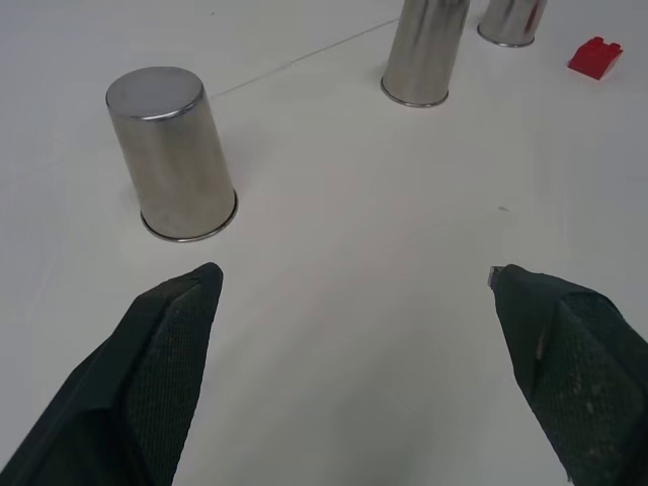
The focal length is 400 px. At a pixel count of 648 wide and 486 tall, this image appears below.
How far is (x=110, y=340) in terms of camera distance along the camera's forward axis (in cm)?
6.5

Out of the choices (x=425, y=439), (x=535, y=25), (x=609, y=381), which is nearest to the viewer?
(x=609, y=381)

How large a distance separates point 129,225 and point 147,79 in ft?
0.28

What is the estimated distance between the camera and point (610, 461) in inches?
2.40

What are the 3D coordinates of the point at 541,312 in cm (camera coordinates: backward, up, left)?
(-7.7, -1.3, -4.2)

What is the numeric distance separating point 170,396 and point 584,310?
0.245 feet

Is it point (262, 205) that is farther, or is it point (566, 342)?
point (262, 205)

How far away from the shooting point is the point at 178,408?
7.3 cm

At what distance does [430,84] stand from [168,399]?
1.021 feet

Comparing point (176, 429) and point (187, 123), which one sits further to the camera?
point (187, 123)

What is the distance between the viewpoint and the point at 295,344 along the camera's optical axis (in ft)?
0.61

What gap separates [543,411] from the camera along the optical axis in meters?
0.08

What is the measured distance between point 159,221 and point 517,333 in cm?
19.5

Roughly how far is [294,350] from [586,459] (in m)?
0.13

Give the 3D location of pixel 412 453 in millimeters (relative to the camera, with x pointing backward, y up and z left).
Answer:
(-141, -74, -31)

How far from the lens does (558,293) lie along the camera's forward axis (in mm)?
75

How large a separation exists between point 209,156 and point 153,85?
0.04 meters

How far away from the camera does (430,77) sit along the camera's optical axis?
31.1 centimetres

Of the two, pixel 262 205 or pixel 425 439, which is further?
pixel 262 205

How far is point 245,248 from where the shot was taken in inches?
9.07

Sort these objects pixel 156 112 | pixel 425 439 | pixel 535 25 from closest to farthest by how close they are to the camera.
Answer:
pixel 425 439, pixel 156 112, pixel 535 25

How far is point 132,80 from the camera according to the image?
0.19 metres

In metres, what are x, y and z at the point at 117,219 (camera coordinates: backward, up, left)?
(-0.238, 0.015, 0.123)
